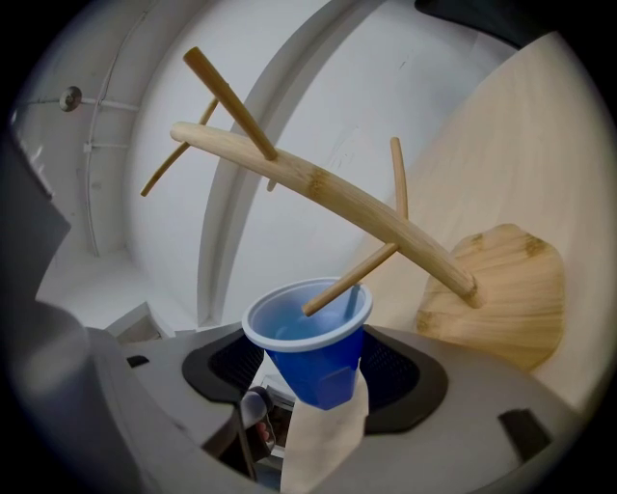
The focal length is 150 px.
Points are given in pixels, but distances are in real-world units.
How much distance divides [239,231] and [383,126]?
2.960 ft

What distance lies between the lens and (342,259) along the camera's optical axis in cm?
71.6

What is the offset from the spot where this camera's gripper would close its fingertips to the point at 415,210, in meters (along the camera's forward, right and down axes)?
(0.192, 0.260, -0.144)

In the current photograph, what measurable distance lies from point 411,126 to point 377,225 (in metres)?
0.762

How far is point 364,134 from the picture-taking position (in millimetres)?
517

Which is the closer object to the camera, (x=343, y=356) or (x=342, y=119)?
(x=343, y=356)

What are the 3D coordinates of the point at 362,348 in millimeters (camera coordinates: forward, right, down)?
(73, 31, 59)

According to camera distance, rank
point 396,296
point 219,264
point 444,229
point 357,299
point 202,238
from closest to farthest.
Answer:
point 357,299 < point 444,229 < point 396,296 < point 202,238 < point 219,264

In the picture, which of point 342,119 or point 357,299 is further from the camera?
point 342,119

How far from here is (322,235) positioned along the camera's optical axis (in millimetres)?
703

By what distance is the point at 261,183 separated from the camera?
0.686 metres

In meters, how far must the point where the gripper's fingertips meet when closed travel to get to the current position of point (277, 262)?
0.724

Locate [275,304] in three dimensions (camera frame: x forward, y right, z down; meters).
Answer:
(0.095, -0.023, 0.038)

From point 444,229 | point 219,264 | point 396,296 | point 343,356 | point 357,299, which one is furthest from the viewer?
point 219,264

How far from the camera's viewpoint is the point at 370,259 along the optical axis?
0.085m

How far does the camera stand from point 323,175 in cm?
7.7

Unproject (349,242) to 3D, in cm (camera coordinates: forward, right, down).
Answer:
(68.3, 19.2, -2.9)

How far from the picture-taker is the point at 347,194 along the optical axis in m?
0.077

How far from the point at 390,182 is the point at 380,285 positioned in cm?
49.3

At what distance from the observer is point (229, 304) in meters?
1.038

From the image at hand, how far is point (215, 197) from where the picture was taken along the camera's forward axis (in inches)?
25.51

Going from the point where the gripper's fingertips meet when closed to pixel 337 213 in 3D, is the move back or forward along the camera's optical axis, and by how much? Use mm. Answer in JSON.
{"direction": "back", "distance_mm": 20}

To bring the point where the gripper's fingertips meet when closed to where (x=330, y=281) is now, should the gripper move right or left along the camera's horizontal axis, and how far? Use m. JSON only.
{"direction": "right", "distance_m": 0.021}

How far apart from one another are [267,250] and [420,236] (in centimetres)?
78.1

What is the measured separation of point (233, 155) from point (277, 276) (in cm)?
80.2

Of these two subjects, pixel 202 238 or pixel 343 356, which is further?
pixel 202 238

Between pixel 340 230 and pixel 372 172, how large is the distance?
0.298 metres
